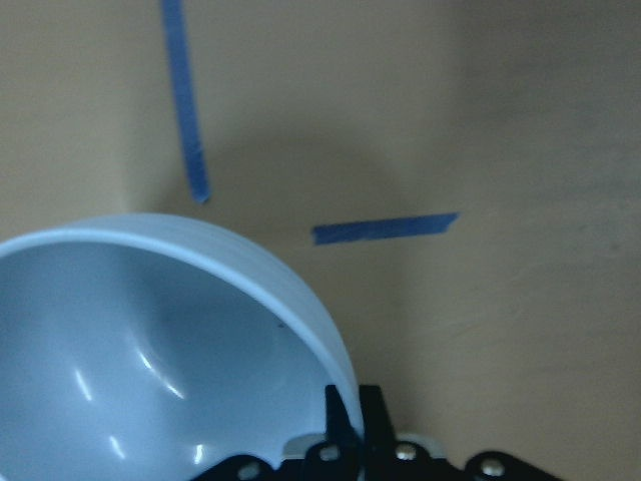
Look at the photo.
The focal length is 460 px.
Give me the range from the camera to pixel 569,404. Round it.
Around 0.26 meters.
Work out how far pixel 282,427 is from pixel 392,25. Round it.
Around 0.18 meters.
Report the depth value at pixel 392,25. Round it.
Around 0.21 meters.
